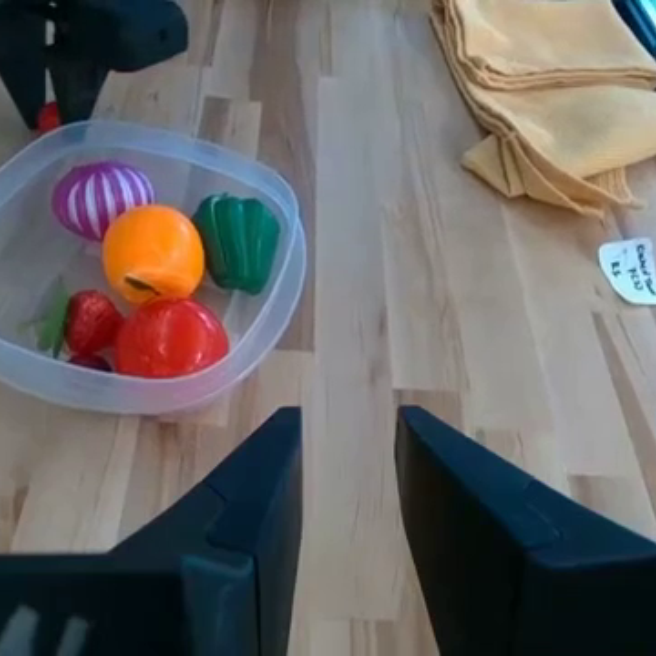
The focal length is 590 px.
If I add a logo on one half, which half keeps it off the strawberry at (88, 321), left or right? right
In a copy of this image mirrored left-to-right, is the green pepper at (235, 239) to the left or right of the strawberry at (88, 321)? left
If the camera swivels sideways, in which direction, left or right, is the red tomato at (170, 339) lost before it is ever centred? right
